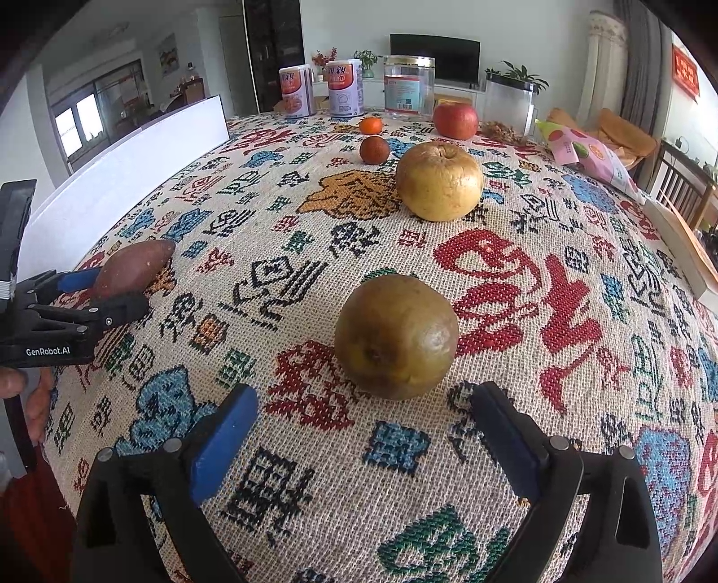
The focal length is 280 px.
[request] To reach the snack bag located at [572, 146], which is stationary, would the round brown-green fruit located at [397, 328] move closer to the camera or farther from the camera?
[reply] farther
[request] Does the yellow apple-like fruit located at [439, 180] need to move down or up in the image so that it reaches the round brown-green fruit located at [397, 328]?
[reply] down
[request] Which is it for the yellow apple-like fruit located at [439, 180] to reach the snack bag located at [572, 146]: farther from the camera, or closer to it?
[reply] farther
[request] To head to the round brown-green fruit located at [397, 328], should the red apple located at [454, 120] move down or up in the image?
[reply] down
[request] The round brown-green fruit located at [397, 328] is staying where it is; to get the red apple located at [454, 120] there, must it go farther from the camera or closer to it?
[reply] closer
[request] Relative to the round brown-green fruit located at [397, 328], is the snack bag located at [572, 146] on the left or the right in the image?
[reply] right
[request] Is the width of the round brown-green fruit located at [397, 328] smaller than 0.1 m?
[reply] Yes
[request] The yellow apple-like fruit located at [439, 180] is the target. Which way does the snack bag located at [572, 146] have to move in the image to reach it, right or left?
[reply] left
